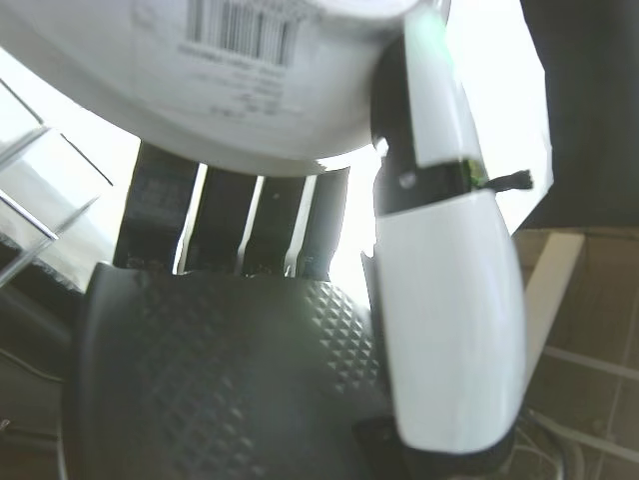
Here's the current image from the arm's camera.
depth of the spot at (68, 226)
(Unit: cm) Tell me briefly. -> Estimated at 29.3 cm.
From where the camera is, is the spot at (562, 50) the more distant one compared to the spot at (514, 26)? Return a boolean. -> true
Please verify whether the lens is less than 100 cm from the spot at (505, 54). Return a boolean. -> true
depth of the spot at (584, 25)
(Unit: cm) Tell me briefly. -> Somewhere near 62.8 cm.
